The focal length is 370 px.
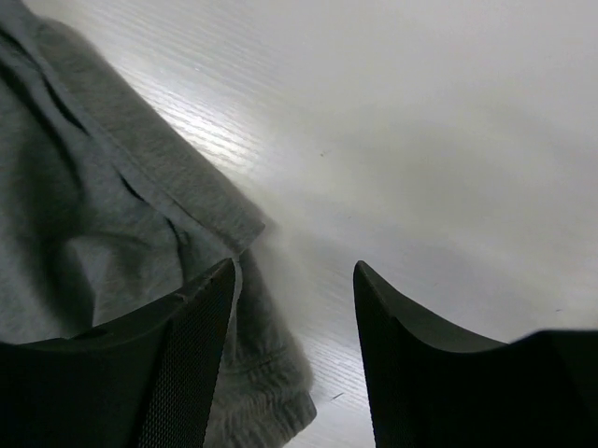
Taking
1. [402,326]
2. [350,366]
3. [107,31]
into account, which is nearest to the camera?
[402,326]

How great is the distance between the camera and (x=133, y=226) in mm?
223

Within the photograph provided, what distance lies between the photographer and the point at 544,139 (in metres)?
0.222

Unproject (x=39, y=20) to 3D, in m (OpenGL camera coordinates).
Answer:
(-0.148, 0.114, -0.198)

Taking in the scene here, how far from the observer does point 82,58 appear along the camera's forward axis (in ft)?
0.670

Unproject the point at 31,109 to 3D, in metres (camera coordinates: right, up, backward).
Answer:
(-0.160, 0.066, -0.207)

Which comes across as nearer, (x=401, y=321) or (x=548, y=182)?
(x=401, y=321)

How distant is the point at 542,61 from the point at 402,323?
0.215 meters

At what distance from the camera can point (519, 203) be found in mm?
230

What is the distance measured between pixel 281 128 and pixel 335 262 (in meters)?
0.092

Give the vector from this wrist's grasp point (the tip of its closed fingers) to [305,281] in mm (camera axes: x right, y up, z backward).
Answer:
(5, -19, -90)

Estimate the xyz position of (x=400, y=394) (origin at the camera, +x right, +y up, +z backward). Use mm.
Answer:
(19, -34, -72)

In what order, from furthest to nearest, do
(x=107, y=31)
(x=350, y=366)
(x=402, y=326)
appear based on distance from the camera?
(x=350, y=366) > (x=107, y=31) > (x=402, y=326)

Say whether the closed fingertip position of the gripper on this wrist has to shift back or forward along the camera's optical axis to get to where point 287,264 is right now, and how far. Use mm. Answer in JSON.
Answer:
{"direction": "forward", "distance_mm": 88}

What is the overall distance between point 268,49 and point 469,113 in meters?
0.127

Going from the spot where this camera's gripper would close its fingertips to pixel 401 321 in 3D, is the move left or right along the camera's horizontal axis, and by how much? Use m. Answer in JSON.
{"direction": "right", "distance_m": 0.028}

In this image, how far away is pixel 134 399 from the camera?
6.4 centimetres

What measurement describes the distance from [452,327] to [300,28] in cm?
19.1

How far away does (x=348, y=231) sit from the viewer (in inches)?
9.17

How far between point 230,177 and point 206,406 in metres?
0.145

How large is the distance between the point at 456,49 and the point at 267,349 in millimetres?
221

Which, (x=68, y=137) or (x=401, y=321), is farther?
(x=68, y=137)

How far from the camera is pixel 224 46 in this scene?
0.210 meters

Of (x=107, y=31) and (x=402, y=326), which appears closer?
(x=402, y=326)

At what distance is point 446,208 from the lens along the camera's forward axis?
0.757 ft

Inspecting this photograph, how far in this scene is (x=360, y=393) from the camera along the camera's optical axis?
0.258 meters

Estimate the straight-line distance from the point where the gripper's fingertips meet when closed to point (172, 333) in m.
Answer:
0.072
